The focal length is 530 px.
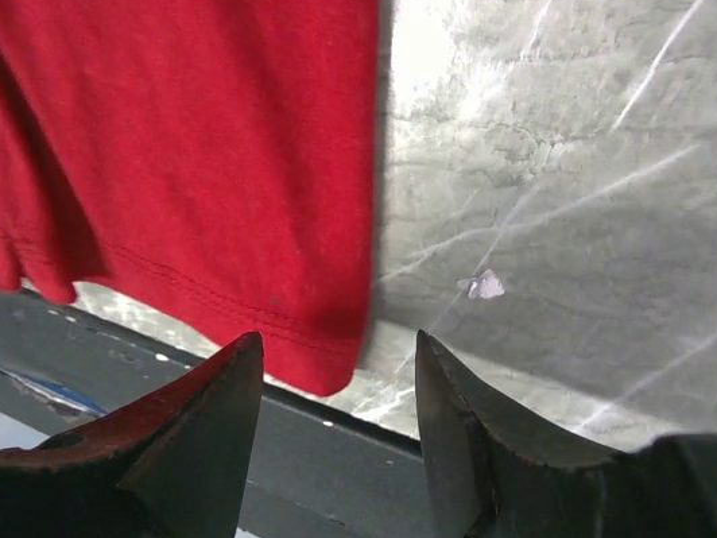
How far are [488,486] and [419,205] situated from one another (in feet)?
0.262

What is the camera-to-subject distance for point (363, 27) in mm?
112

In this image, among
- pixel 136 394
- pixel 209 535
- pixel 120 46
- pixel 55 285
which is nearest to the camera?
pixel 209 535

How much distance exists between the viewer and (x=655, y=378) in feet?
0.433

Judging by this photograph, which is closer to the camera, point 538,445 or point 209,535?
point 538,445

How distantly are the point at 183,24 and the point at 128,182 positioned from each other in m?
0.057

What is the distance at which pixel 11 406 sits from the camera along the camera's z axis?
1.051 feet

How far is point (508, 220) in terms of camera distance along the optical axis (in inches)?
4.94

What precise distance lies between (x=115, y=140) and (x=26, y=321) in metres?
0.152

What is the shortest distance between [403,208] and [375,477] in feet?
0.393

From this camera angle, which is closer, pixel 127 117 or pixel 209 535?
pixel 209 535

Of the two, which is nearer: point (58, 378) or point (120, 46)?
point (120, 46)

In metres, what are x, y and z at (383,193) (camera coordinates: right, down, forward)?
(0.006, -0.019, 0.136)

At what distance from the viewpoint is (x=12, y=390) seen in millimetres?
304

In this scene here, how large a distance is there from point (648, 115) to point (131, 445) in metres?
0.106

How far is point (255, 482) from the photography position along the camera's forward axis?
247 millimetres

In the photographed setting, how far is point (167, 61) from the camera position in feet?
0.438

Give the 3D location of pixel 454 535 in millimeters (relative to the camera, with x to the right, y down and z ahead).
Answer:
(16, 44, 85)

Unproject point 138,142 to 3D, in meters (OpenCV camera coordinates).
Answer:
(-0.064, -0.037, 0.154)

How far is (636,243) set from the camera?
0.380 ft

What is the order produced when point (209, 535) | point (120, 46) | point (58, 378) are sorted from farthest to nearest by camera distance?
point (58, 378)
point (120, 46)
point (209, 535)

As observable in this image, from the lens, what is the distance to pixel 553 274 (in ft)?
0.421

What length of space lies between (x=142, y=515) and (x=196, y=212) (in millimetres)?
107
